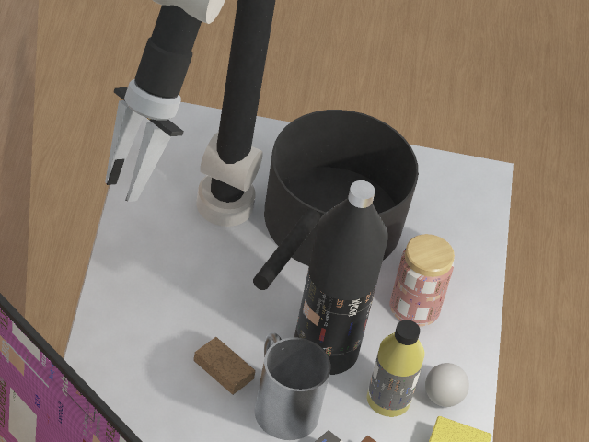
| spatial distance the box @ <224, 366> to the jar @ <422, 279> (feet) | 1 |
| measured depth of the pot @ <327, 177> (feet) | 9 |
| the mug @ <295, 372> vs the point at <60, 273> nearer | mug @ <295, 372> |
